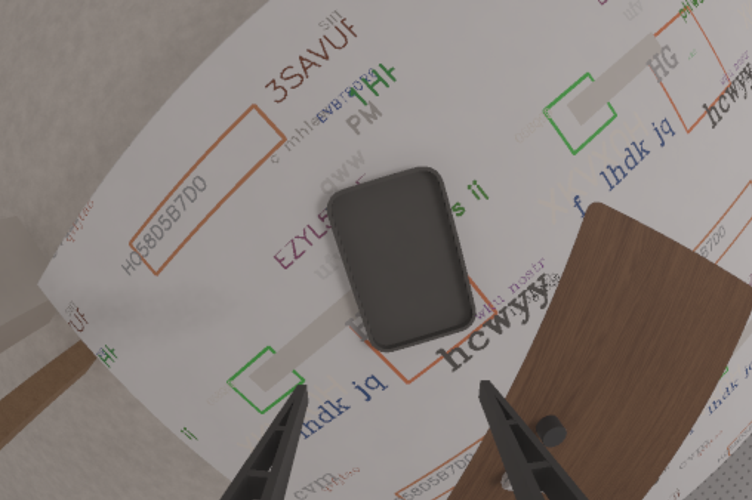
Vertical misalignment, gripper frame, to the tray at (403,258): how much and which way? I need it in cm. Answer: up: 1.0
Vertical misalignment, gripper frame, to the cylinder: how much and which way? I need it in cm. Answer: down: 16.1
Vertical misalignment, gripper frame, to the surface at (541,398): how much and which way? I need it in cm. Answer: down: 13.5
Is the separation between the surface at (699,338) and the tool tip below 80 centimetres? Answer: yes
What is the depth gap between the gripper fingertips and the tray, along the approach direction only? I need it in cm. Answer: 18.3
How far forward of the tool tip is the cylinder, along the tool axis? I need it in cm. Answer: 16.8
